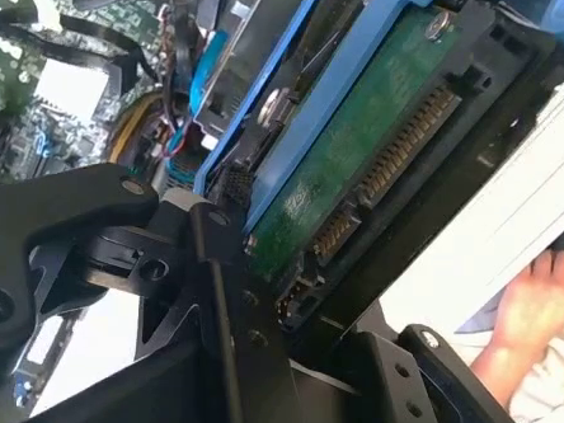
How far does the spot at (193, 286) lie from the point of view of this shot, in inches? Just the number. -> 3.7
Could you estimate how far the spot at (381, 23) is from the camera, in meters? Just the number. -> 0.111
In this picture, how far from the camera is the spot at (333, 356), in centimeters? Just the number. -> 11.1
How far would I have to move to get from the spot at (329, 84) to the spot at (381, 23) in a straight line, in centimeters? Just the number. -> 1.9
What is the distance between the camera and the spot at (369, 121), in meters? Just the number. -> 0.103
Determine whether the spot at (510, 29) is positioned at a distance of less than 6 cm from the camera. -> no
